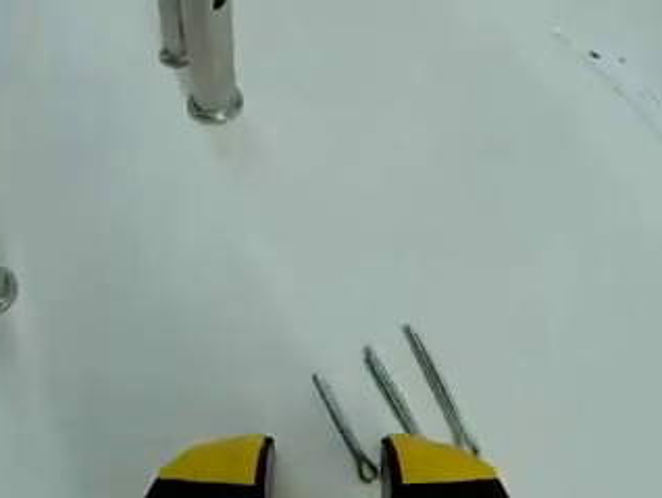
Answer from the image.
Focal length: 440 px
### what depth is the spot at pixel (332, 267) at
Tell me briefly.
The spot at pixel (332, 267) sits about 6.2 inches away.

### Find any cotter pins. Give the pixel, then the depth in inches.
(392, 401), 5.3 inches

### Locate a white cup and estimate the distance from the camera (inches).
There isn't a white cup in this view.

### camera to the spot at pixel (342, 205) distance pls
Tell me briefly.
Depth: 6.7 inches.

